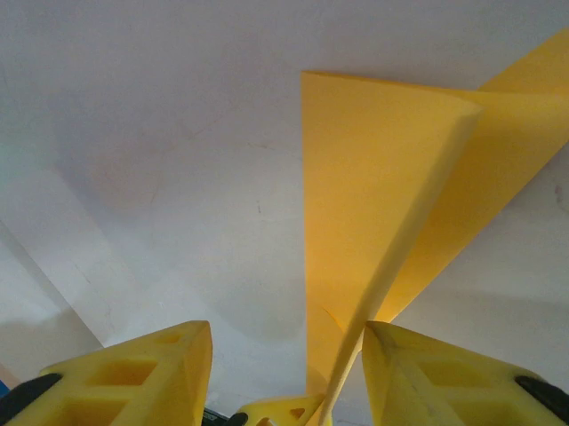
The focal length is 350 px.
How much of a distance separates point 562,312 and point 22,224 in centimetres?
56.4

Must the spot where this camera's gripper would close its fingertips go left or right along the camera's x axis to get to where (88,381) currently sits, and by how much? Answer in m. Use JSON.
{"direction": "left", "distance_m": 0.036}

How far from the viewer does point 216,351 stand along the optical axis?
29.9 centimetres

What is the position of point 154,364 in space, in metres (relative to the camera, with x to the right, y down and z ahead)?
(-0.026, 0.031, 0.070)

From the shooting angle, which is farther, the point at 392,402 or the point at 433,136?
the point at 433,136

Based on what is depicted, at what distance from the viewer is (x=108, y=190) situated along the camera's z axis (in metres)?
0.250

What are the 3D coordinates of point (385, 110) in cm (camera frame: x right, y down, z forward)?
(3.1, -3.1, 10.5)

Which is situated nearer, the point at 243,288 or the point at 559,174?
the point at 559,174

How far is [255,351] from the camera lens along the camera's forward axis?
253 mm

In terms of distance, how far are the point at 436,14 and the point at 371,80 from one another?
23mm

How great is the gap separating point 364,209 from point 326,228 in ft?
0.071

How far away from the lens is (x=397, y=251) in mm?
129

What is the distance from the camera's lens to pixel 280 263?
0.585 feet

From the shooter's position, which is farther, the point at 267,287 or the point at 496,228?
the point at 267,287

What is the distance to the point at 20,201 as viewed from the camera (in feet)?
1.341

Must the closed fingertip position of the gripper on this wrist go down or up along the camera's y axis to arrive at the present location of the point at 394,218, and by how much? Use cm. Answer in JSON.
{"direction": "up", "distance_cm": 3.2}

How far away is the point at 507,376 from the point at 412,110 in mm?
70

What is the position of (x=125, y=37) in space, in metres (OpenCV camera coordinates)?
(-0.070, -0.079, 0.155)

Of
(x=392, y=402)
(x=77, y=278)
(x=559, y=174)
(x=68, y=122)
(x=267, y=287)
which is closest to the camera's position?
(x=392, y=402)

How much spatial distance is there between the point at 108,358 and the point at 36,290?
63.7 cm

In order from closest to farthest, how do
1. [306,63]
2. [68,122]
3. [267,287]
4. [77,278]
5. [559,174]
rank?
[559,174] → [306,63] → [267,287] → [68,122] → [77,278]

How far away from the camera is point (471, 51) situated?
0.086 m

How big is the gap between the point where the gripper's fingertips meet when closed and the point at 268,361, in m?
0.172

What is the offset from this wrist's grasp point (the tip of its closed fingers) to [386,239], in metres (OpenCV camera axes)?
(0.037, -0.024, 0.034)

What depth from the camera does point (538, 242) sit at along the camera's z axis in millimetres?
101

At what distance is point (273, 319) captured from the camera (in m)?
0.212
